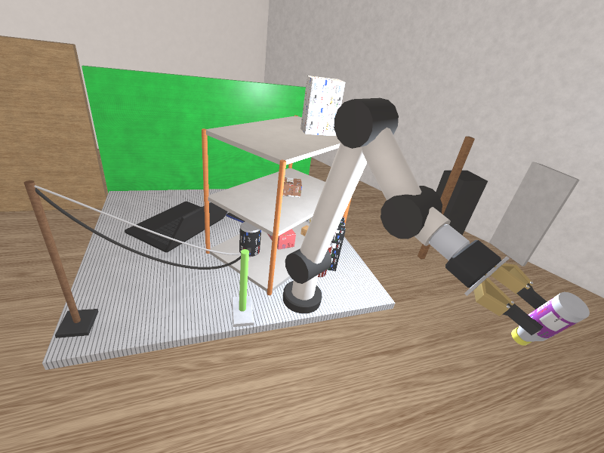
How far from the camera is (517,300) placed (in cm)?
226.6

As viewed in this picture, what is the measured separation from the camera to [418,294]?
2.173 m

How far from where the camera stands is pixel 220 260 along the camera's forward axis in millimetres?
1090

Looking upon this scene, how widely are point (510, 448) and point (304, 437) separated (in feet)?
2.989

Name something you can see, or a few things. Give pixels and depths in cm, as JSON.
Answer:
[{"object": "bottle", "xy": [553, 318], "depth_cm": 48.8}, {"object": "laptop", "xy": [170, 223], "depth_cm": 122.5}, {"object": "can", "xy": [250, 238], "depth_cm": 106.4}, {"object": "box", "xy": [321, 105], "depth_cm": 95.8}]

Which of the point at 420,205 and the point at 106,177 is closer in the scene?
the point at 420,205

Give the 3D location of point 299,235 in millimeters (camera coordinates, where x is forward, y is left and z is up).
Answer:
(1273, 11, -35)

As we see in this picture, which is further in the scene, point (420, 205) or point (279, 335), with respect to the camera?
point (279, 335)

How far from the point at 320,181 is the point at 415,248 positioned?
1.758 m

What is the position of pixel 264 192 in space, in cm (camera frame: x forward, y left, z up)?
(108.5, 13.0, 11.9)

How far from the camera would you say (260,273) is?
1.040 meters

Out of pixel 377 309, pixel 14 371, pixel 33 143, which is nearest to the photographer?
pixel 377 309

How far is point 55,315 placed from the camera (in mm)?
1650

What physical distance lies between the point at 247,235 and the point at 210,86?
0.716 metres

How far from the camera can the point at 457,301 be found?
2165mm

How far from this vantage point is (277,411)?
1.380 metres

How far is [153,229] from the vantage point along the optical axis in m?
1.174

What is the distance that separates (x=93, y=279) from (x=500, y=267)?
1.060m
